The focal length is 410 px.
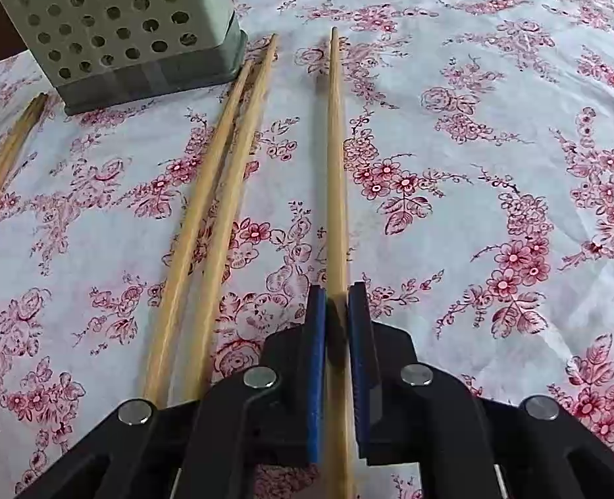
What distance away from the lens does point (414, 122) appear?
0.586 ft

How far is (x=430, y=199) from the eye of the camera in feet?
0.50

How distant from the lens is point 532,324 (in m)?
0.12

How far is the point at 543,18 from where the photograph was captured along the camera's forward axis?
0.22m

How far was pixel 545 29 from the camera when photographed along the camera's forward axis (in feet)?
0.69

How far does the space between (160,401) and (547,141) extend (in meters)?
0.19

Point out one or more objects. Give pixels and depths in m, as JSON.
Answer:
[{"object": "single wooden chopstick", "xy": [335, 163], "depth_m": 0.166}]

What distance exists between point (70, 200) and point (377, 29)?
208mm

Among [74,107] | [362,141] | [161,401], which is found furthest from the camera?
[74,107]

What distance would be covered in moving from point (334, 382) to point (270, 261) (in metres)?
0.05

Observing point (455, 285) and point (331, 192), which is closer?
point (455, 285)

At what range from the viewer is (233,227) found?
0.16 m

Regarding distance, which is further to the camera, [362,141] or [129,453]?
[362,141]

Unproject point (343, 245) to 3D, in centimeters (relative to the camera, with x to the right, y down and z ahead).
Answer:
(1.3, -0.1, 14.6)

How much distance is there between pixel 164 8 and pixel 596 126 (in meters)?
0.23

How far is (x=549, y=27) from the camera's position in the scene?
20.9cm

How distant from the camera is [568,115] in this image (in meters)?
0.17

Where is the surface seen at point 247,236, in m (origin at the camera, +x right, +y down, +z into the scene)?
(-0.023, -0.005, 0.159)
